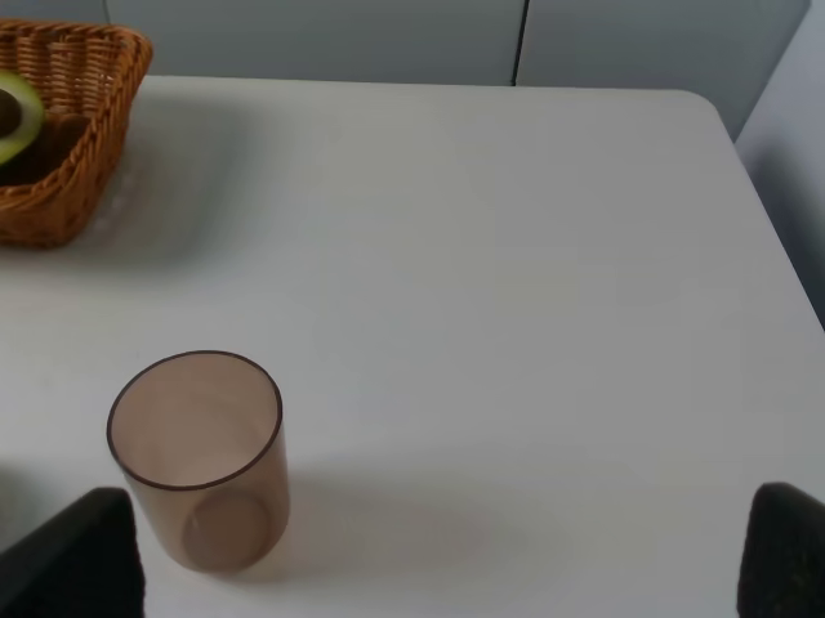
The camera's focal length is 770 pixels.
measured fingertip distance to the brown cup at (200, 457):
0.29m
